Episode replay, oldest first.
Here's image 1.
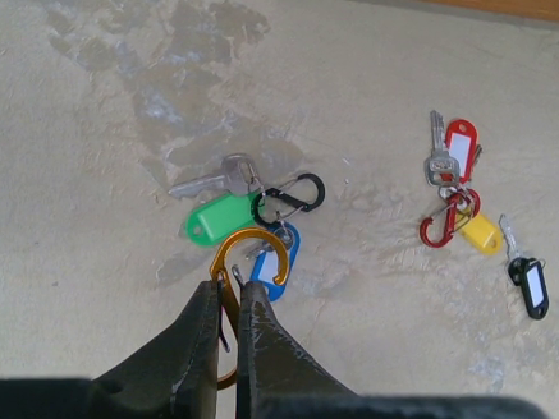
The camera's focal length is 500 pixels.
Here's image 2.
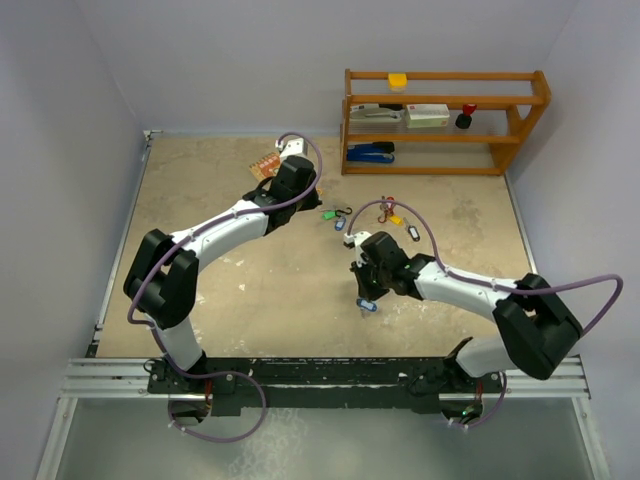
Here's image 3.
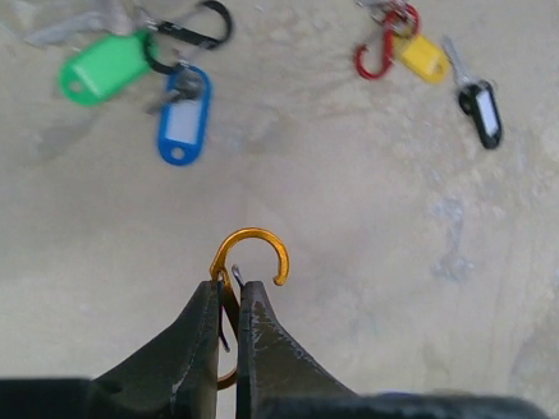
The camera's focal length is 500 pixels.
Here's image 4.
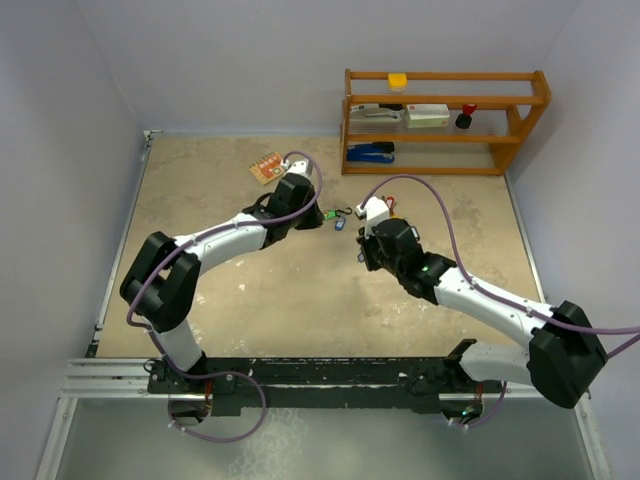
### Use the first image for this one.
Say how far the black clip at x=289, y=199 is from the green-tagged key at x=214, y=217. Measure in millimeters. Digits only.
47

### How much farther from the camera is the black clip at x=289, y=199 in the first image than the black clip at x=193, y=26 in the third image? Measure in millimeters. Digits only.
58

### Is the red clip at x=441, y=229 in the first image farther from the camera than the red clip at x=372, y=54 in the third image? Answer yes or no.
Yes

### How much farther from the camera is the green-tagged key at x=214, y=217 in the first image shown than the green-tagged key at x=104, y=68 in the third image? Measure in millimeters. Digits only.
64

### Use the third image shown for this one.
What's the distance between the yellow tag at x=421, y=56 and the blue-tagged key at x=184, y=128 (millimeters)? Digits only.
158

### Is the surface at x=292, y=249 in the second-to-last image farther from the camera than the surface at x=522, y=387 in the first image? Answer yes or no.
No

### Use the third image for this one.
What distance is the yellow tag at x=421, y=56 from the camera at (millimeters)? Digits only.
306

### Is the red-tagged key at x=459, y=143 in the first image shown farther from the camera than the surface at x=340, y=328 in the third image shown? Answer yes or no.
Yes

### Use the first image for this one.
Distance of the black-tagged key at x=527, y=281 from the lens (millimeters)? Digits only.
364

